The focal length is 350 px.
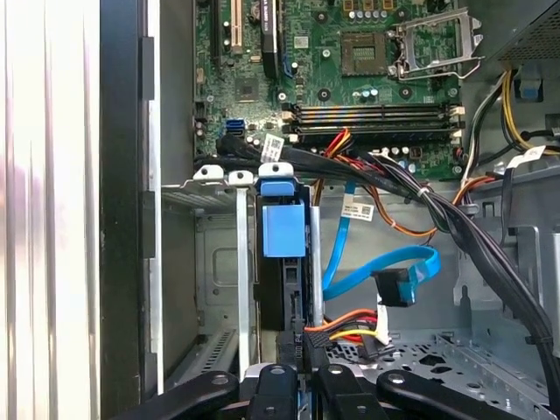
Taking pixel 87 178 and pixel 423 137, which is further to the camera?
pixel 87 178

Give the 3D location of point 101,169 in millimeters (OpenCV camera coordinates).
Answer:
(-82, -21, 160)

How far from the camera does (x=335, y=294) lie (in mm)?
225

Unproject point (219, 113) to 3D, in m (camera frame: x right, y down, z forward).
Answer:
(-0.054, -0.093, 0.321)

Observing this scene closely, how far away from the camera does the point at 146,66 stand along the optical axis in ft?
0.549

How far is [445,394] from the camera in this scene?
99mm

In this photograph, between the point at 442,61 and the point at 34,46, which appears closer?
the point at 442,61

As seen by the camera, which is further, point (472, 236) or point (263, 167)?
point (472, 236)

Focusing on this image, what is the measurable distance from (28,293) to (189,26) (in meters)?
0.298

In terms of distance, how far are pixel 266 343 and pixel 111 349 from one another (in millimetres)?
73

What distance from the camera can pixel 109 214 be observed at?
15.9cm

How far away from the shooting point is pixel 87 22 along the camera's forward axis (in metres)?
0.346

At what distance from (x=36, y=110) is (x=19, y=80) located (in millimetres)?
36

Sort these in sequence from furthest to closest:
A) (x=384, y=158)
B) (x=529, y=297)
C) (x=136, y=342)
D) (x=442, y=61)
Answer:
(x=442, y=61) → (x=384, y=158) → (x=529, y=297) → (x=136, y=342)

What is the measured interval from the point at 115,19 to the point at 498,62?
29.7 cm

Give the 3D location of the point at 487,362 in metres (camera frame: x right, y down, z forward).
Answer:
(0.164, 0.117, 0.269)

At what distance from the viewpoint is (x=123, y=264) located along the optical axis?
0.520ft

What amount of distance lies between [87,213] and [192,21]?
20.9cm

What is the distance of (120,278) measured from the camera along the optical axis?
0.158m

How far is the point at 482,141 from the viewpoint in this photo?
0.325 meters

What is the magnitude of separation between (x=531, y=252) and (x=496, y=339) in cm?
8.9

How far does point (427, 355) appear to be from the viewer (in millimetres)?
285

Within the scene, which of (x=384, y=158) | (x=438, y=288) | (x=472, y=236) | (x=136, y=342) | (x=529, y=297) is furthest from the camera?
(x=438, y=288)
